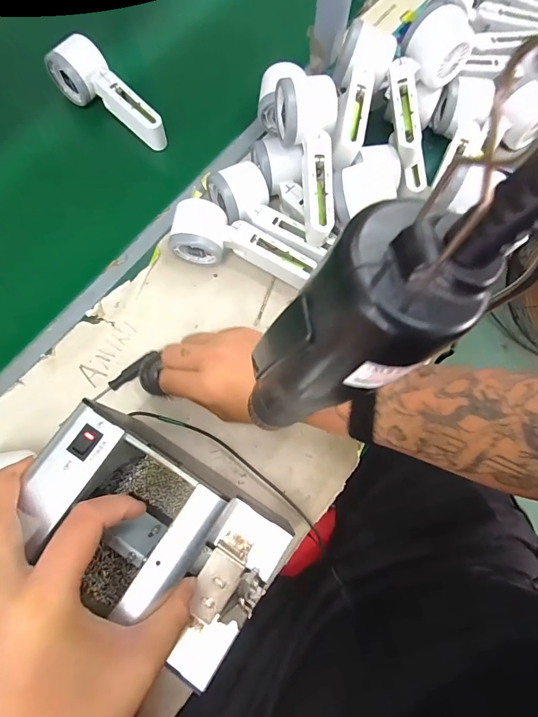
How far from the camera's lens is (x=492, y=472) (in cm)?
26.8

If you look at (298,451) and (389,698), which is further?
(298,451)

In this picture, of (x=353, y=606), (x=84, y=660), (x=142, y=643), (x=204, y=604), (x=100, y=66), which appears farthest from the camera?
(x=100, y=66)

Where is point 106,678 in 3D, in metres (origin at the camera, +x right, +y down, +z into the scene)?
(-0.078, 0.154, 0.184)

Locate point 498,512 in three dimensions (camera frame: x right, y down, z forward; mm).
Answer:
(251, 169, 420)

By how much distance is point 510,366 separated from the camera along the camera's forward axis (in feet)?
4.214

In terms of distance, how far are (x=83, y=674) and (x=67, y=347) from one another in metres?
0.317

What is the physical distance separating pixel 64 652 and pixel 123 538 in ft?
0.259

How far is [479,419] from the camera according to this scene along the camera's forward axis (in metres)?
0.263

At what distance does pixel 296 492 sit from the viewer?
1.247 feet

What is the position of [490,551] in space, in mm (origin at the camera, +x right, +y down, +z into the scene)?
(239, 208, 412)

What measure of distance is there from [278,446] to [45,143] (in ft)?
2.352

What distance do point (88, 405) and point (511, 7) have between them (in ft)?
2.383

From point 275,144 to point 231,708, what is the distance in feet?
1.981

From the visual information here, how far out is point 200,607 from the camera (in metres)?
0.263

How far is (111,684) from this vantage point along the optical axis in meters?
0.185

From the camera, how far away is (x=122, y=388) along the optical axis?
0.412 metres

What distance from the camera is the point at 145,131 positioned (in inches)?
18.96

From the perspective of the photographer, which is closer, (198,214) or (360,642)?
(360,642)

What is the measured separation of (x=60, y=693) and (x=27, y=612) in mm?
37

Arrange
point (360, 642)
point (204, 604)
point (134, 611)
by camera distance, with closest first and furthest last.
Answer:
point (134, 611) < point (204, 604) < point (360, 642)

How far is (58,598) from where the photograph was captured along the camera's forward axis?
183 mm

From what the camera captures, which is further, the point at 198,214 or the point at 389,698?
the point at 198,214
